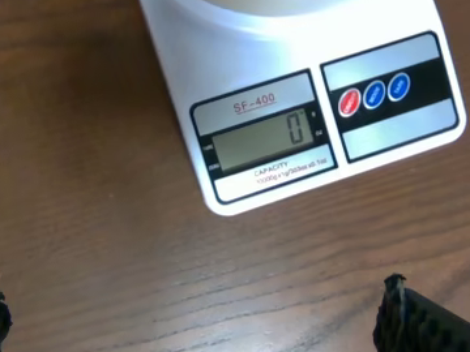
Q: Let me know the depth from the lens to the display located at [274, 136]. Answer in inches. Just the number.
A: 8.8
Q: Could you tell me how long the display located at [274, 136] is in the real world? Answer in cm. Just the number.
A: 5.1
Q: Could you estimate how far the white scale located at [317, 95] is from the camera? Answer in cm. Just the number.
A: 22.4
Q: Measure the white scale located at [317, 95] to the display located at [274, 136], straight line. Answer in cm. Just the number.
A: 3.1
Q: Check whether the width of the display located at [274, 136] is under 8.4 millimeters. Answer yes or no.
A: No.
